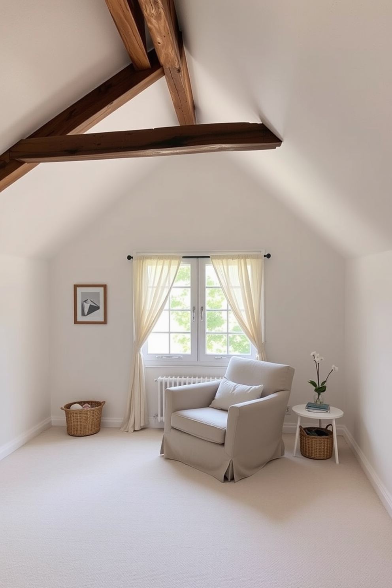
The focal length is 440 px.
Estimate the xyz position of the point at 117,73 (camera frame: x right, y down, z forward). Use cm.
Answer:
(-54, -152, 300)

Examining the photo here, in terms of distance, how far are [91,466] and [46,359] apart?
5.30 feet

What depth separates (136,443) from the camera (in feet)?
14.4

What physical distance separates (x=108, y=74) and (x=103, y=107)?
209mm

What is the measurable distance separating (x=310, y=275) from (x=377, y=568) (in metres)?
2.88

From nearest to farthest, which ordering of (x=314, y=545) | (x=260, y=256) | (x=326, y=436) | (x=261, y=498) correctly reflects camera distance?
(x=314, y=545)
(x=261, y=498)
(x=326, y=436)
(x=260, y=256)

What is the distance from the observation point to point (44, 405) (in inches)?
192

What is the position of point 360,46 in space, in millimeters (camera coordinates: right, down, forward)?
(561, -847, 1488)

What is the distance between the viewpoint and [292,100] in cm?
225

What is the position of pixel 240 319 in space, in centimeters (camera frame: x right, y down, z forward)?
(48, 27, 471)

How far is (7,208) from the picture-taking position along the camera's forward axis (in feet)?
11.4

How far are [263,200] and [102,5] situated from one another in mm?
2722

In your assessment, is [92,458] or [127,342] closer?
[92,458]

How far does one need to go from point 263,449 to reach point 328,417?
2.10 ft

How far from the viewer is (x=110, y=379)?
4957 millimetres

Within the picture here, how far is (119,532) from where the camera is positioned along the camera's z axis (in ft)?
8.92

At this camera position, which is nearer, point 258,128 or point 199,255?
point 258,128

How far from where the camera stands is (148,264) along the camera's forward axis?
4871 mm

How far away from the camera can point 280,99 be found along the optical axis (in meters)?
2.36

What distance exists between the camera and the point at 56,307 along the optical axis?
198 inches

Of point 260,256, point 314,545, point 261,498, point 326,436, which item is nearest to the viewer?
point 314,545

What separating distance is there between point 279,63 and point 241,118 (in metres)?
1.27
